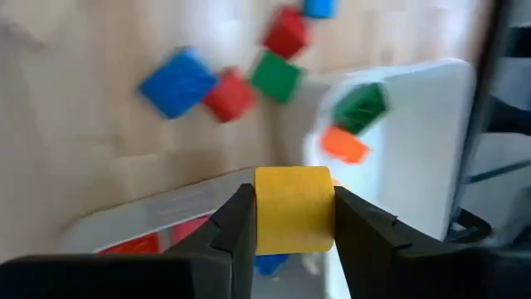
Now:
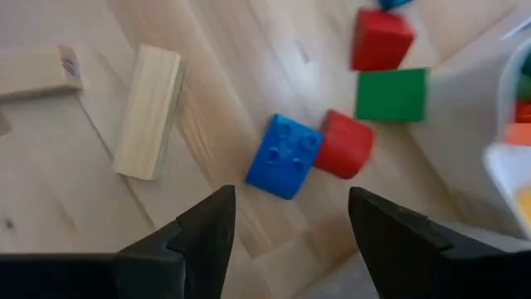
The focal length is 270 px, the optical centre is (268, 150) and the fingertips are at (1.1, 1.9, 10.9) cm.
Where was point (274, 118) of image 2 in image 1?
[186, 48]
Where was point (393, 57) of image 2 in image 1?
[287, 51]
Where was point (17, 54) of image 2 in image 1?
out of view
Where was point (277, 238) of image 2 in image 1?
[145, 148]
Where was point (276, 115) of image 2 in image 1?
[188, 47]
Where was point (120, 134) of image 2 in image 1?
out of view
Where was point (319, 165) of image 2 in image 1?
[204, 103]
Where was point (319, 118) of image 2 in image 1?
[222, 68]
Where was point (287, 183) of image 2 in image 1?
[174, 106]
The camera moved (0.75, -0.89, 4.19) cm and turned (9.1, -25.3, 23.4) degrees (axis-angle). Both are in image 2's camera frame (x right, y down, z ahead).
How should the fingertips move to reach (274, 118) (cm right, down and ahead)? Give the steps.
Match in image 1: (186, 48)
Lens distortion: small, but the shift is too small to rely on once the turn is undone
Depth by eye ≈ 15.8 cm
Right of the camera = (x - centre x) × depth / focal length = (274 - 268) × 15.8 / 270 = 0.4 cm
Down from the camera = (y - centre y) × depth / focal length = (118 - 150) × 15.8 / 270 = -1.9 cm
From the fingertips = (right, down, depth) - fingertips = (0.4, -1.9, 15.8) - (1.1, 1.9, 10.9) = (-0.7, -3.8, 4.9) cm
Between the fingers? no
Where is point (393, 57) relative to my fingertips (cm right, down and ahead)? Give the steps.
Match in image 1: (287, 51)
Lens distortion: small, but the shift is too small to rely on once the turn is undone
Depth by eye ≈ 16.5 cm
Right of the camera = (x - centre x) × depth / focal length = (393 - 268) × 16.5 / 270 = 7.6 cm
Down from the camera = (y - centre y) × depth / focal length = (57 - 150) × 16.5 / 270 = -5.7 cm
From the fingertips = (right, down, depth) - fingertips = (7.6, -5.7, 16.5) - (1.1, 1.9, 10.9) = (6.5, -7.6, 5.6) cm
Between the fingers? no
